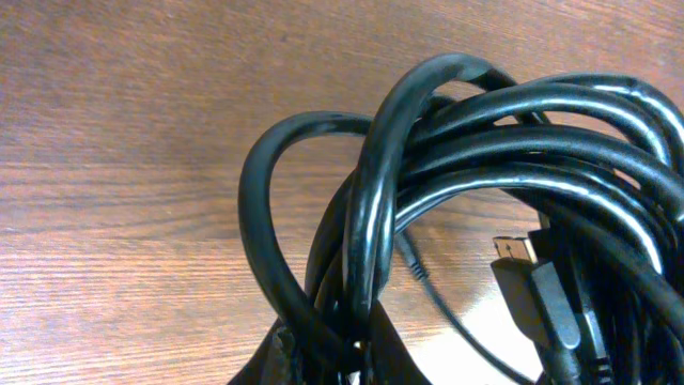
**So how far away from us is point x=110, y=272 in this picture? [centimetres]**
Estimated at 16.2cm.

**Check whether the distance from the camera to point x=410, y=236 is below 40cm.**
Yes

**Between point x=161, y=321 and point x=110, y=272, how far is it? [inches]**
Straight line: 1.3in.

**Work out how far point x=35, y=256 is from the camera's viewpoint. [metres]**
Looks like 0.152m.

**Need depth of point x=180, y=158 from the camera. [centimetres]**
Its depth is about 17.2cm.

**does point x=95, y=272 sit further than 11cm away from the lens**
Yes

